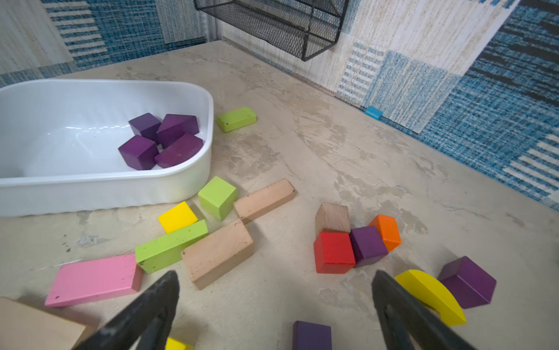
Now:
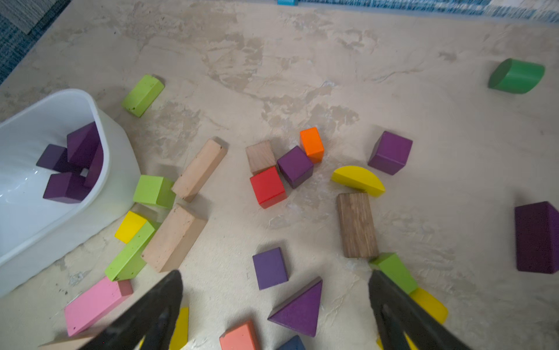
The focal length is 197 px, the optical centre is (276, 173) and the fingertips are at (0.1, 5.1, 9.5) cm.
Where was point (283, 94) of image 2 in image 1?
[357, 176]
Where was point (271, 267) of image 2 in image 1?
[317, 348]
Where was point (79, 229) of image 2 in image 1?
[131, 192]
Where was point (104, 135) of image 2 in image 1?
[211, 132]
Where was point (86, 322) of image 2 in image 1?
[72, 298]
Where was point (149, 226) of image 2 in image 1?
[204, 226]
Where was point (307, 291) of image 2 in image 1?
out of view
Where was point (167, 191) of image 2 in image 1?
[230, 203]
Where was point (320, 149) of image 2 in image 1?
[397, 240]
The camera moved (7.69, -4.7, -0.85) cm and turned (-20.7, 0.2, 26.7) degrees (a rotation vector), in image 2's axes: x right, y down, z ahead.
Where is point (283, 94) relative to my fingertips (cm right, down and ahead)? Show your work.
Same point in image 1: (357, 176)
Lens distortion: small
Corrected for the turn = (357, 176) rotated by (20.7, -0.2, -26.7) degrees = (339, 63)
Shift in x = 339 − 283 = 56 px
Pixels from centre = 339 − 276 = 63 px
Depth = (focal length × move right − pixels from centre × move ahead) ÷ shift = (197 × 7.69 − 63 × (-0.85)) ÷ 56 = (1514.93 − (-53.55)) ÷ 56 = 1568.48 ÷ 56 = 28.0 cm
Right of the camera ≈ 1.0 cm
Down from the camera ≈ -10.5 cm
From the fingertips = (right, down, depth) − fingertips = (1.0, -10.5, 28.0) − (0.1, 5.1, 9.5) = (0.9, -15.6, 18.5) cm
Is that point where the fingertips would close? no
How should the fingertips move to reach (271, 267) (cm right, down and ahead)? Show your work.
Same point in image 1: (317, 348)
Lens distortion: small
Corrected for the turn = (317, 348) rotated by (20.7, -0.2, -26.7) degrees = (355, 222)
Shift in x = 355 − 271 = 84 px
Pixels from centre = 355 − 276 = 79 px
Depth = (focal length × move right − pixels from centre × move ahead) ÷ shift = (197 × 7.69 − 79 × (-0.85)) ÷ 84 = (1514.93 − (-67.15)) ÷ 84 = 1582.08 ÷ 84 = 18.8 cm
Right of the camera ≈ -0.4 cm
Down from the camera ≈ 8.4 cm
From the fingertips = (right, down, depth) − fingertips = (-0.4, 8.4, 18.8) − (0.1, 5.1, 9.5) = (-0.5, 3.3, 9.3) cm
Is that point where the fingertips would close? no
